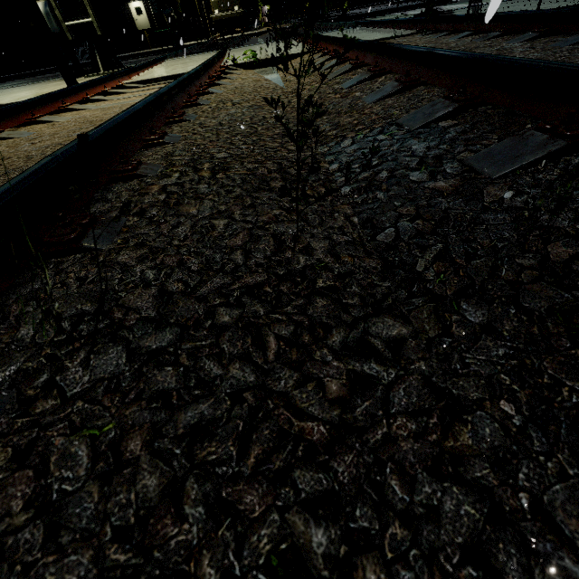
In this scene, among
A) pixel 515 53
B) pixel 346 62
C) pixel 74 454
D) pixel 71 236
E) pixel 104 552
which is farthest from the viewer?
pixel 346 62

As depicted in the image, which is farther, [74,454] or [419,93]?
[419,93]

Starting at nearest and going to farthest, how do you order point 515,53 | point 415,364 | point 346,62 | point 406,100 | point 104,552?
1. point 104,552
2. point 415,364
3. point 406,100
4. point 515,53
5. point 346,62

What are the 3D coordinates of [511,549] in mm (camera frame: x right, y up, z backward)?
(342, -400, -446)

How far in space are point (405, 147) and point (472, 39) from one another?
4070 millimetres

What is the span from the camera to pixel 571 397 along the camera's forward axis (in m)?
0.58

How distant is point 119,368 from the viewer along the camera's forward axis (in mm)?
658

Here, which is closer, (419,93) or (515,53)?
(419,93)

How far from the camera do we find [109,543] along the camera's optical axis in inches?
17.3

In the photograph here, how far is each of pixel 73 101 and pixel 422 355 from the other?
5.93 meters

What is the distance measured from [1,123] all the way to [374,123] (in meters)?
4.06

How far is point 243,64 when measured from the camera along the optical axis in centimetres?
577

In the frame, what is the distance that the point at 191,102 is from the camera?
9.36 ft

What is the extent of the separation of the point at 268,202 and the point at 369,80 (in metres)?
2.29

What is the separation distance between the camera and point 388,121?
1.85 m

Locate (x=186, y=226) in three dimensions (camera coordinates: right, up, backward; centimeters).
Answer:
(-40, 24, -112)

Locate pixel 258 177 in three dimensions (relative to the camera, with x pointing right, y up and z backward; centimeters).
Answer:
(-16, 57, -149)

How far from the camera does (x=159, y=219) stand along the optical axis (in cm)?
115

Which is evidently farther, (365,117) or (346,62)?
(346,62)

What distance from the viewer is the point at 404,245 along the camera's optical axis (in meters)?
1.02

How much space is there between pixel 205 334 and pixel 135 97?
5.34m

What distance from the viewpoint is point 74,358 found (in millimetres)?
674

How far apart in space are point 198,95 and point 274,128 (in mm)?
1856
